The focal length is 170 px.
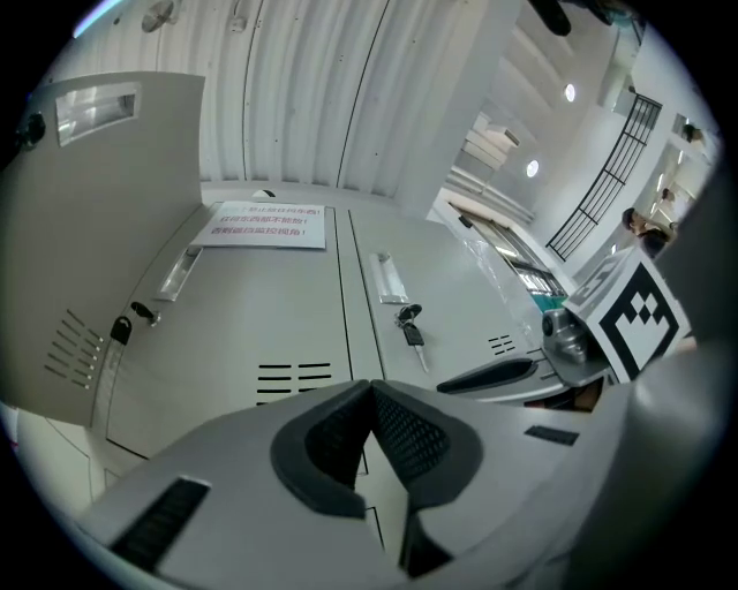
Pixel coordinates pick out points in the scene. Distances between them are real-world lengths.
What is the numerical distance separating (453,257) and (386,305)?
22.7 centimetres

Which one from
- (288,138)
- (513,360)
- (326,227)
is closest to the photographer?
(513,360)

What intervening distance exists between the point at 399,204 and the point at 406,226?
1.120 meters

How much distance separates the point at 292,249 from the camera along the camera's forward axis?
23.6 cm

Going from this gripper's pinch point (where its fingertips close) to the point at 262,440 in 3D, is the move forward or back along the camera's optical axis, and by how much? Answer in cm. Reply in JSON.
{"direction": "back", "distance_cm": 6.6}

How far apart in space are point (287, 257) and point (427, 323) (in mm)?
205

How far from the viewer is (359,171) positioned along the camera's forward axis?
1.182 metres

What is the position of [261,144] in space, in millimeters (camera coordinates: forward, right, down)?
(870, -727, -1010)

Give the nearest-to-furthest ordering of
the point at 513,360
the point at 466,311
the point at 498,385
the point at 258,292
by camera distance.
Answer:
the point at 498,385 → the point at 513,360 → the point at 258,292 → the point at 466,311

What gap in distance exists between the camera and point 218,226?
22.7 centimetres

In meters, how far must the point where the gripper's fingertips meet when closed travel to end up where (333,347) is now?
0.069

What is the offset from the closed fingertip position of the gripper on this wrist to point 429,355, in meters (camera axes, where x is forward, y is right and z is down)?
(0.076, 0.063, 0.020)

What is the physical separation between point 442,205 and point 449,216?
314 mm

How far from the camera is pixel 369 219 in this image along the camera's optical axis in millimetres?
350

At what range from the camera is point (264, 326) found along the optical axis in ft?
0.518

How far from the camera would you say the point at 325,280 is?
21.6 centimetres

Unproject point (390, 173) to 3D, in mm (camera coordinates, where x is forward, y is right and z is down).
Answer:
(1229, 185, -944)

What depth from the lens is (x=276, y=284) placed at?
7.58 inches

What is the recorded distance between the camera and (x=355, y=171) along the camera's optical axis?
1.178 meters

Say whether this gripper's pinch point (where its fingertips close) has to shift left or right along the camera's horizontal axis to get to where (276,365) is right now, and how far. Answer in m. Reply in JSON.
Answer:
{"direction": "left", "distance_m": 0.089}

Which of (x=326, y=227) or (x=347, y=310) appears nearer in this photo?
(x=347, y=310)

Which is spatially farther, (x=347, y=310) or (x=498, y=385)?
(x=347, y=310)

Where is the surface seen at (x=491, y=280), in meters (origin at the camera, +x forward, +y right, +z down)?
(0.500, 0.409, -0.035)

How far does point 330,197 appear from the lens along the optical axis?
1132mm

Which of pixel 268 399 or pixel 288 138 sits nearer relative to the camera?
pixel 268 399

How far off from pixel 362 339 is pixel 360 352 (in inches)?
0.57

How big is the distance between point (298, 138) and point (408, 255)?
1274mm
